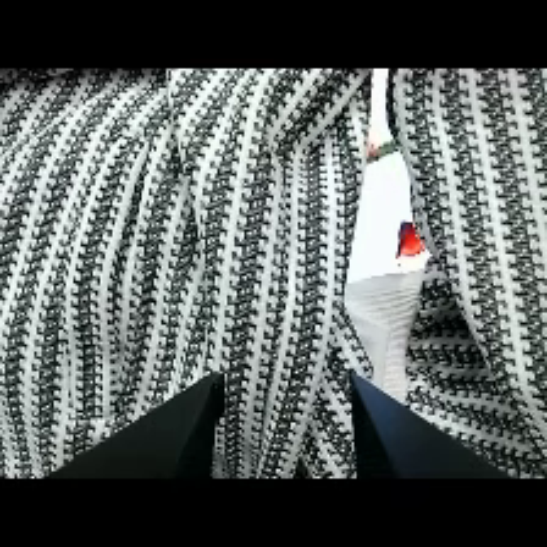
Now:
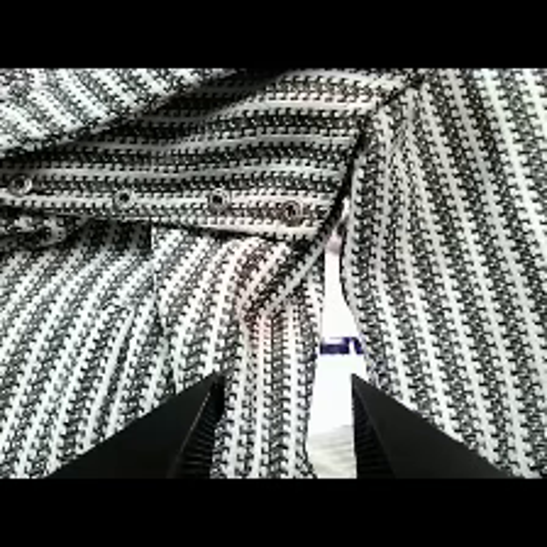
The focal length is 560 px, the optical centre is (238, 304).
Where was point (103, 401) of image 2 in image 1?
[119, 245]
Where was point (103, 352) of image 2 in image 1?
[116, 191]
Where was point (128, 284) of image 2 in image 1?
[140, 113]
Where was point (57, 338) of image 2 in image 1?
[63, 174]
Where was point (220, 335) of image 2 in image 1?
[249, 169]
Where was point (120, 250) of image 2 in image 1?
[134, 76]
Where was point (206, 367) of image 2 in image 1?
[232, 206]
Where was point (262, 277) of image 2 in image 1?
[297, 102]
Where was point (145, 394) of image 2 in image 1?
[164, 237]
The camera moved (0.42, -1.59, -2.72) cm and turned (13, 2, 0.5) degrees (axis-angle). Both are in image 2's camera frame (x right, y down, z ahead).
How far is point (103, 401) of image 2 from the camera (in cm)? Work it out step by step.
In image 1: (119, 245)
Lens distortion: small
Corrected for the turn = (119, 245) rotated by (-13, -2, -0.5) degrees = (98, 374)
Shift in y = 374 - 401 = -27 px
Pixels from centre = 374 - 304 = 70 px
Depth = (focal length * move down - pixels from centre * move ahead) / shift = (560 * (-1.59) - 70 * (-2.72)) / (-27) = (-890.4 - (-190.4)) / (-27) = -700 / (-27) = 25.9 cm
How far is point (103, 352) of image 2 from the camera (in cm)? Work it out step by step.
In image 1: (116, 191)
Lens distortion: small
Corrected for the turn = (116, 191) rotated by (-13, -2, -0.5) degrees = (97, 320)
Shift in y = 320 - 352 = -32 px
Pixels from centre = 320 - 304 = 16 px
Depth = (focal length * move down - pixels from centre * move ahead) / shift = (560 * (-1.59) - 16 * (-2.72)) / (-32) = (-890.4 - (-43.52)) / (-32) = -846.88 / (-32) = 26.5 cm
